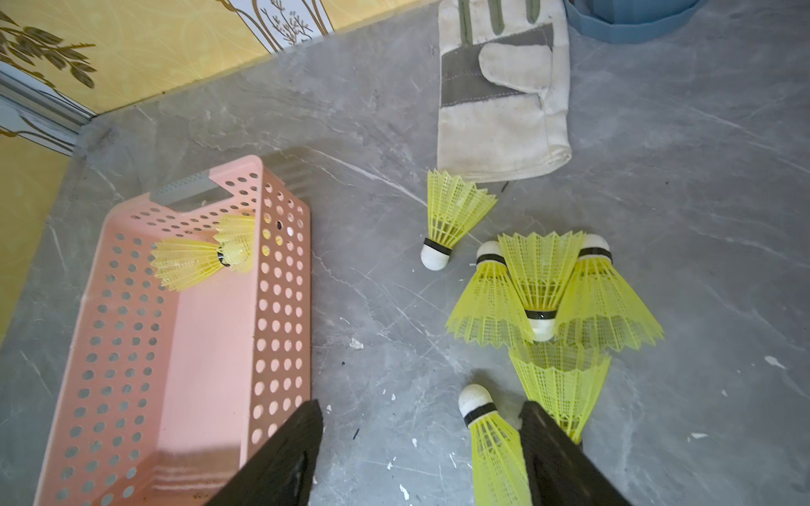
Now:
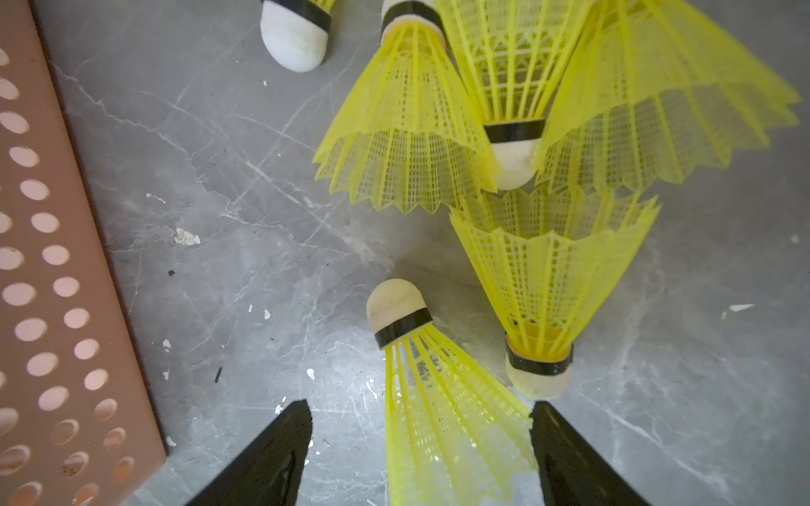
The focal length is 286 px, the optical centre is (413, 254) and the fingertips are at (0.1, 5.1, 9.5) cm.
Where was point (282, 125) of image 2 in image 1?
[418, 291]
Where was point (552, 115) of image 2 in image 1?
[560, 309]
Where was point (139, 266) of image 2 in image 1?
[325, 357]
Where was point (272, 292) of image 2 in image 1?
[399, 383]
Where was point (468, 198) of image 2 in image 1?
[517, 343]
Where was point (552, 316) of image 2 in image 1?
[561, 412]
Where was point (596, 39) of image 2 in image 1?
[577, 280]
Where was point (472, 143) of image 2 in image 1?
[519, 318]
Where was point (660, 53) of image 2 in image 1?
[605, 296]
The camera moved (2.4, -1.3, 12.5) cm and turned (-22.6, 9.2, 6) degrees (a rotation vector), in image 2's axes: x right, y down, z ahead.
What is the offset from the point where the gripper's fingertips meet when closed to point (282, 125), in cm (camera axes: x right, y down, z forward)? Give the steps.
In image 1: (418, 291)
Lens distortion: small
Corrected for the turn = (418, 291) rotated by (22.6, -9.2, -6) degrees = (369, 178)
Parallax in x = 369 - 282 = 87 px
Pixels from centre = 369 - 413 = -44 px
Depth = (focal length * move right - pixels from centre * move ahead) / parallax = (286 * 2.4 - (-44) * 12.5) / 87 = (686.4 - (-550)) / 87 = 1236.4 / 87 = 14.2 cm
Right of the camera ≈ -6.6 cm
Down from the camera ≈ -6.1 cm
Offset = (right, down, depth) - fingertips = (-6.6, -6.1, 14.2) - (0.1, 5.1, 9.5) = (-6.7, -11.2, 4.7) cm
Between the fingers? no
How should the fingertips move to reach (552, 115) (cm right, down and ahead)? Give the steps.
In image 1: (560, 309)
Lens distortion: small, but non-square pixels can throw off triangulation
Depth ≈ 9.8 cm
Right of the camera ≈ 4.8 cm
Down from the camera ≈ -4.5 cm
Offset = (right, down, depth) - fingertips = (4.8, -4.5, 9.8) - (0.1, 5.1, 9.5) = (4.7, -9.6, 0.3) cm
Between the fingers? no
